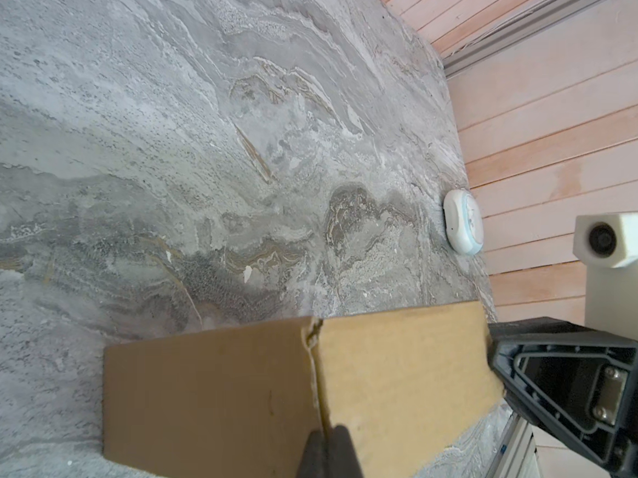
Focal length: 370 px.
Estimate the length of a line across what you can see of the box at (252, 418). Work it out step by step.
Actual size ~ 20.3 cm
Edges: (103, 432), (501, 395)
Apparent size = sqrt((501 - 103)**2 + (432 - 395)**2) = 400 px
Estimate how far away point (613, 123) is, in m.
0.680
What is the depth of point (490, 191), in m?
0.814
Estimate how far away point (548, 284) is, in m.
0.758
